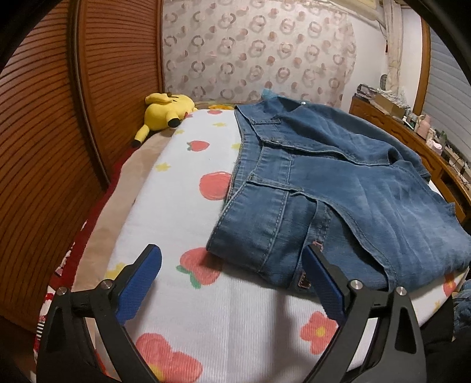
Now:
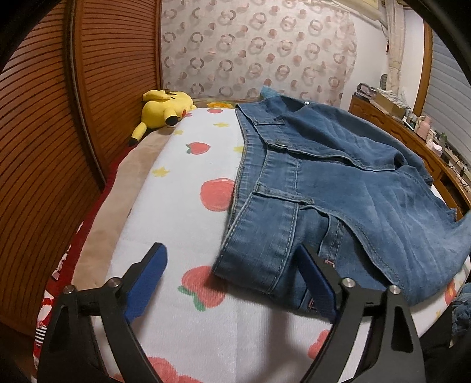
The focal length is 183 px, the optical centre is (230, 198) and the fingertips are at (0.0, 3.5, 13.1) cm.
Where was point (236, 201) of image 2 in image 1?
[231, 189]
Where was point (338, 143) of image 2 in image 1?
[332, 139]
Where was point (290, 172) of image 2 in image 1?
[283, 166]
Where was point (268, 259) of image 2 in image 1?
[257, 237]
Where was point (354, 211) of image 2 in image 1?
[344, 199]
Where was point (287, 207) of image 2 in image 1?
[277, 193]
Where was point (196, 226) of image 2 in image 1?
[194, 212]
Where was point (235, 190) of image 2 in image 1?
[231, 181]
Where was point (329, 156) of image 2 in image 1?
[323, 152]
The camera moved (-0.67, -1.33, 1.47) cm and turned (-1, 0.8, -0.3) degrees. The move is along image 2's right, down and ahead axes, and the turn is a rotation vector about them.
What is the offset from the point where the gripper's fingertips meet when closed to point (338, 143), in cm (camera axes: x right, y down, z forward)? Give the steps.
Same point in image 1: (332, 139)
Lens distortion: too large to triangulate
Depth ≈ 25.8 cm
Right of the camera ≈ 18.1 cm
Down from the camera ≈ -9.3 cm
Offset = (right, down, depth) − fingertips = (18.1, -9.3, 25.8) − (0.0, 3.5, 13.1) = (18.1, -12.8, 12.7) cm
Is that point where the fingertips would close? no
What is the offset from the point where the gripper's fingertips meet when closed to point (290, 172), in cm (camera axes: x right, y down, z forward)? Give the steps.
Same point in image 1: (283, 166)
Lens distortion: small
With the camera's turn undone = (283, 166) rotated by (1, -0.8, 0.3) degrees = (281, 163)
Disparity in x = 281 − 290 = -9 px, too small to triangulate
Depth ≈ 20.3 cm
Right of the camera ≈ 6.9 cm
Down from the camera ≈ -3.0 cm
Offset = (right, down, depth) − fingertips = (6.9, -3.0, 20.3) − (0.0, 3.5, 13.1) = (6.9, -6.5, 7.2) cm
Is that point where the fingertips would close? no
